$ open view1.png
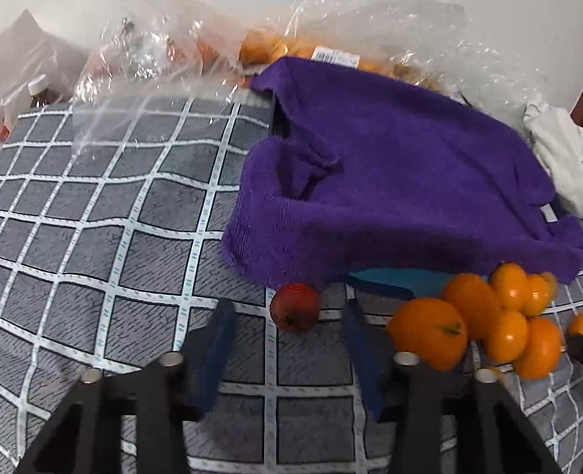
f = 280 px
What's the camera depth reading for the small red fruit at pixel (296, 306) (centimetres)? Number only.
12.0
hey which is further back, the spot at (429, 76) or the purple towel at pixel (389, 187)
spot at (429, 76)
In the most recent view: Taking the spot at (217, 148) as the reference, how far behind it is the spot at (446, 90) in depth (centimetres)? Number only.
10.0
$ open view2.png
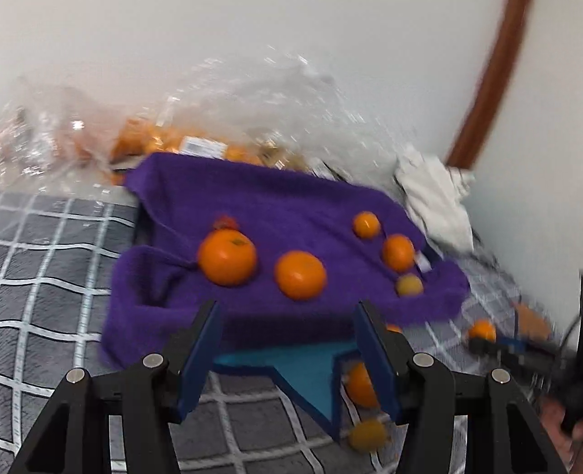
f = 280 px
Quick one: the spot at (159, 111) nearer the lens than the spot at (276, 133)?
yes
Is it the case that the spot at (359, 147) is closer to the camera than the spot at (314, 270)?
no
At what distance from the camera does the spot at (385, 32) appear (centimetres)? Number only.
40.6
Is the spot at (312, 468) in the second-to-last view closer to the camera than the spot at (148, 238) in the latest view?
yes
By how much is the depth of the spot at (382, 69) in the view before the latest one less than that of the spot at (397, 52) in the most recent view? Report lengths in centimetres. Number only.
13.6
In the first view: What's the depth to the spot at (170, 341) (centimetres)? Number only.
11.4
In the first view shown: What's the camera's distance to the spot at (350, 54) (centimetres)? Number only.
28.5
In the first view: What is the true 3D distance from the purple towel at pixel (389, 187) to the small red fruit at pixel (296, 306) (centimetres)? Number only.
12.2
